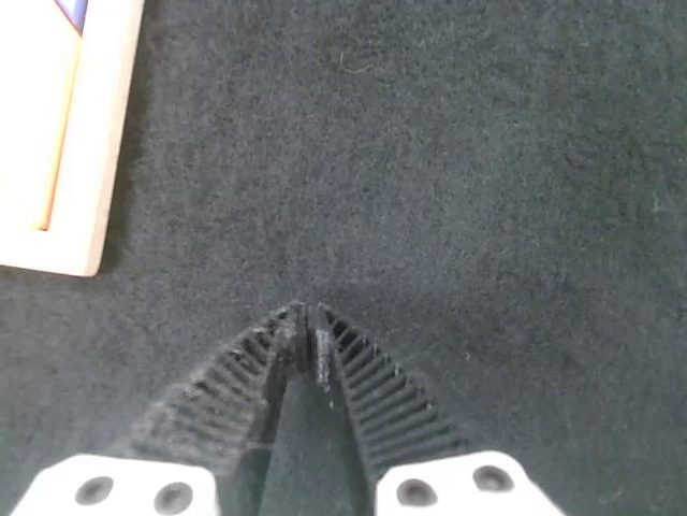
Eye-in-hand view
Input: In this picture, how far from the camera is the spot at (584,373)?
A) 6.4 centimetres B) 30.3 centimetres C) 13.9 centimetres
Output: C)
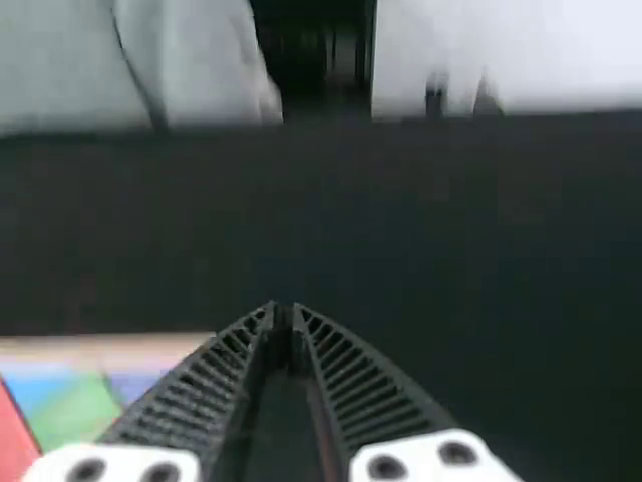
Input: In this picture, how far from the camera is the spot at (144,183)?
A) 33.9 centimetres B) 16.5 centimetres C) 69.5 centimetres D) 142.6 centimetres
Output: A)
